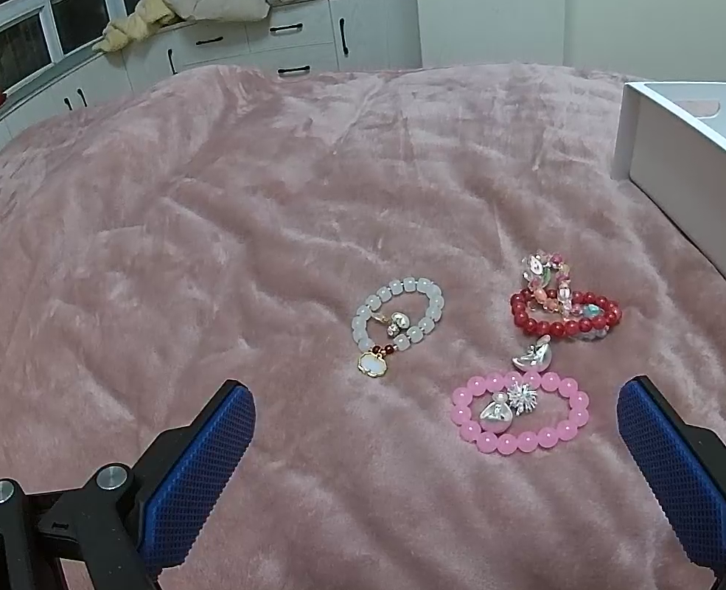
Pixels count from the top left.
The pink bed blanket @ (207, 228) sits 15.6 in from the camera.
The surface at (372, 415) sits 10.2 in from the camera.
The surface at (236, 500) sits 9.2 in from the camera.
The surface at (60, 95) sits 55.0 in from the camera.
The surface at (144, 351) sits 12.1 in from the camera.
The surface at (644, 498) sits 7.4 in from the camera.
